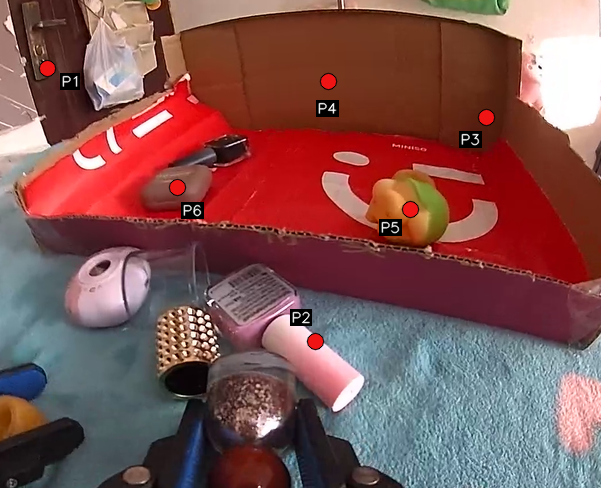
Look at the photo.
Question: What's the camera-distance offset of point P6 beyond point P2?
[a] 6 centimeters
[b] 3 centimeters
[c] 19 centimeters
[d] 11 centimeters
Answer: d

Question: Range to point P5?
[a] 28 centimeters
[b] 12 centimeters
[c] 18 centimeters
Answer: c

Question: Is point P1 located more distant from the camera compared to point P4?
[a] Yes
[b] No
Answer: a

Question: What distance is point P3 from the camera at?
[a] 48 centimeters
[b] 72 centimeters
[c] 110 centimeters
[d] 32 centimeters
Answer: d

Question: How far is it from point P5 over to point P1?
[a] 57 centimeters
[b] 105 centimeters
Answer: b

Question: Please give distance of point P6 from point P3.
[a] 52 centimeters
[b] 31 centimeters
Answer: b

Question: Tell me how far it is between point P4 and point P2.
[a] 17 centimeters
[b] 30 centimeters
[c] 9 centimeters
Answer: b

